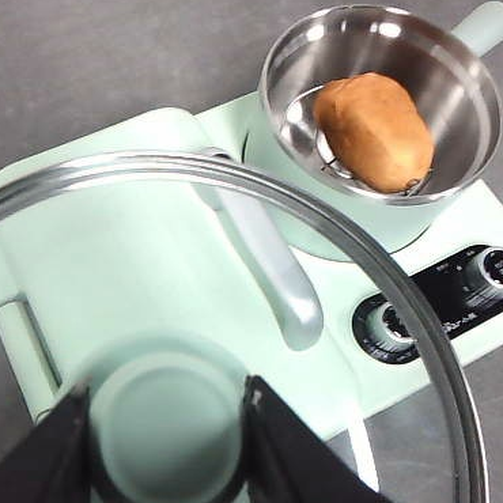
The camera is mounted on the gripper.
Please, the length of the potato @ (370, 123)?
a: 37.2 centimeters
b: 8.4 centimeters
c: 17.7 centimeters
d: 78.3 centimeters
b: 8.4 centimeters
